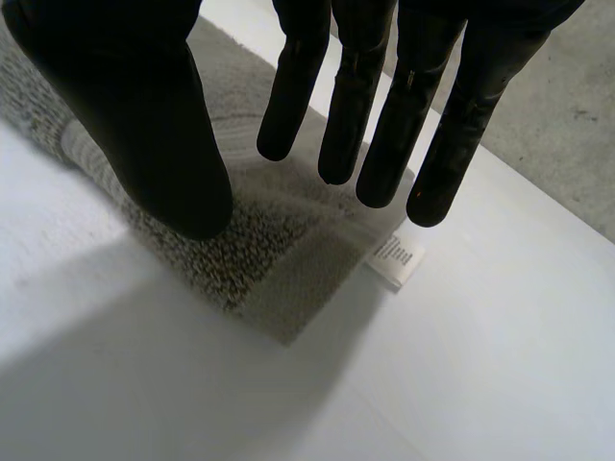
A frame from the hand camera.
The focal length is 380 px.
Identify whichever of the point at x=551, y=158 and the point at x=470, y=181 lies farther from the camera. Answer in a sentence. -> Of the two, the point at x=551, y=158 and the point at x=470, y=181, the farther is the point at x=551, y=158.
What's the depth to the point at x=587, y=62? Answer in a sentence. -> Looking through the camera, the point at x=587, y=62 is about 19.2 inches away.
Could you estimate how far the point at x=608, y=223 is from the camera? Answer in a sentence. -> From the lens, the point at x=608, y=223 is about 21.0 inches away.
